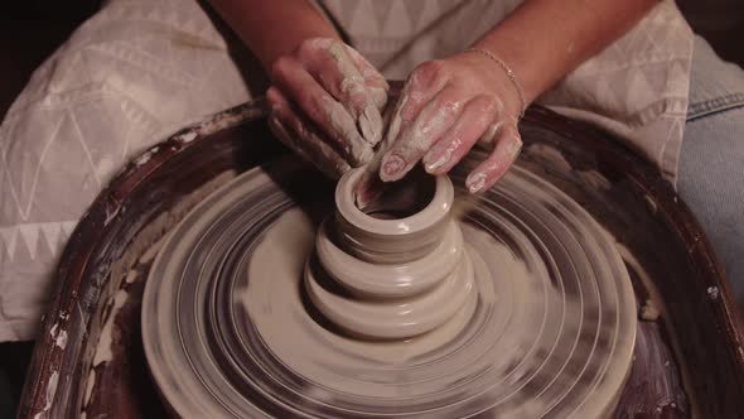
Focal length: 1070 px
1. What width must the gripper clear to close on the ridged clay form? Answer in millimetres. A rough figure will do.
About 118mm.
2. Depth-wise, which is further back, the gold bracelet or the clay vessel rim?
The gold bracelet.
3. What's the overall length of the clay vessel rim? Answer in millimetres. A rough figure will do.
About 74mm.
